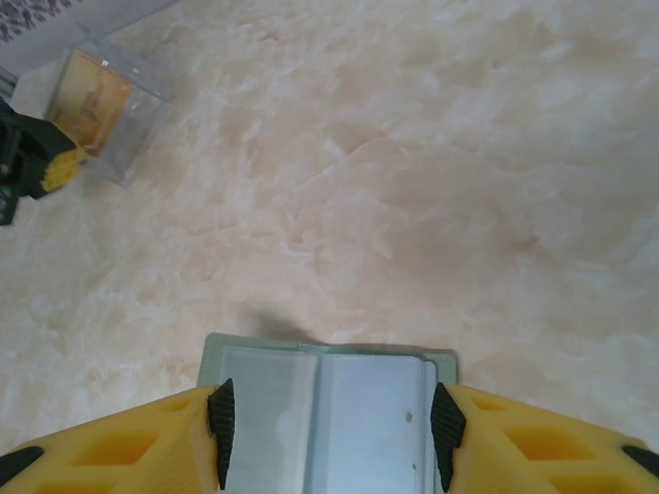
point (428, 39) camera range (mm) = 303
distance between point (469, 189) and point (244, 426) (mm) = 203
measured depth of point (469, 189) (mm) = 253
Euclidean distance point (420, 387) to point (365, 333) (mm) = 48
